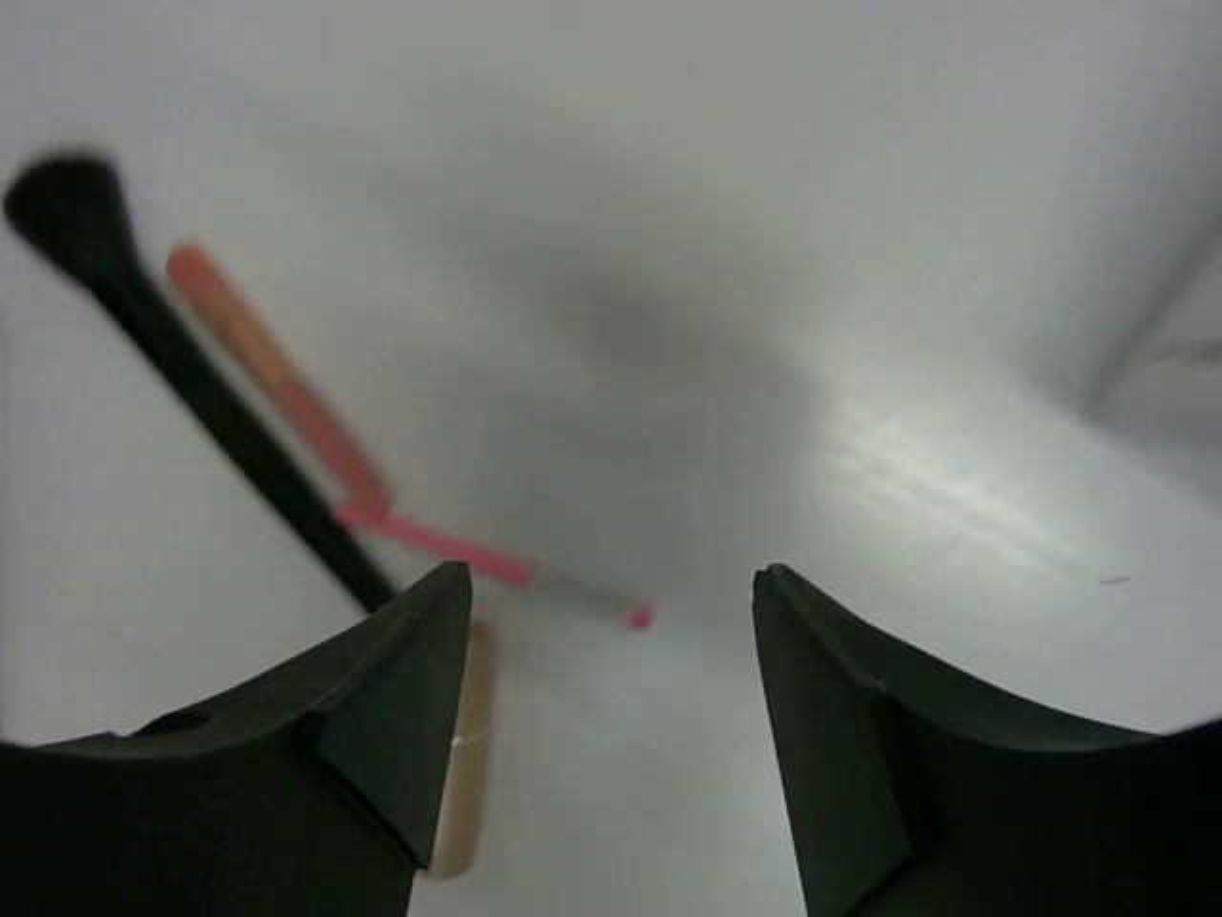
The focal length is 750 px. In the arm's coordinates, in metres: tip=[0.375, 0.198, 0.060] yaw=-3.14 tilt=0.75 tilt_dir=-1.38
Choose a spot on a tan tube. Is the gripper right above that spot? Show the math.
Tan tube: pixel (461, 822)
Where the gripper would land: (655, 508)
Offset right in the picture ≈ -0.063 m
Offset up in the picture ≈ -0.106 m
Picture right, in the arm's axes = (cos(yaw), sin(yaw)) = (cos(-3.14), sin(-3.14)) = (-1.000, -0.002)
Picture up, in the arm's axes = (-sin(yaw), cos(yaw)) = (0.002, -1.000)
Move = offset right × picture right + offset up × picture up = -0.063 × (-1.000, -0.002) + (-0.106) × (0.002, -1.000) = (0.063, 0.106) m
Goal = tip + move = (0.375, 0.198) + (0.063, 0.106) = (0.438, 0.304) m
Length of the move = √(0.063² + 0.106²) = 0.123 m
Lined up (within 0.02 m)? 0.123 ≥ 0.02, so no
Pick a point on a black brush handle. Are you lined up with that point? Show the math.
Black brush handle: pixel (65, 209)
Where the gripper would land: (655, 508)
Offset right in the picture ≈ -0.177 m
Offset up in the picture ≈ 0.090 m
Picture right, in the arm's axes = (cos(yaw), sin(yaw)) = (cos(-3.14), sin(-3.14)) = (-1.000, -0.002)
Picture up, in the arm's axes = (-sin(yaw), cos(yaw)) = (0.002, -1.000)
Move = offset right × picture right + offset up × picture up = -0.177 × (-1.000, -0.002) + 0.090 × (0.002, -1.000) = (0.177, -0.090) m
Goal = tip + move = (0.375, 0.198) + (0.177, -0.090) = (0.552, 0.108) m
Length of the move = √(0.177² + (-0.090)²) = 0.199 m
Lined up (within 0.02 m)? 0.199 ≥ 0.02, so no
